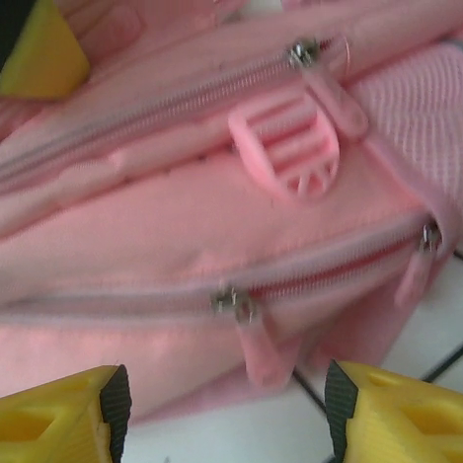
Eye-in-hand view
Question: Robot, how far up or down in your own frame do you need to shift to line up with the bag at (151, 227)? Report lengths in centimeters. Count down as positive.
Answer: -1.8

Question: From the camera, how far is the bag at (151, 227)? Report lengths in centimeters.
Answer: 13.0

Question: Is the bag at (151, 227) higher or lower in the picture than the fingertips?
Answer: higher

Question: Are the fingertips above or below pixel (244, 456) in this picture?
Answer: above

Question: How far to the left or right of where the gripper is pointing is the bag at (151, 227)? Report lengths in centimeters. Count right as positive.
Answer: -2.5

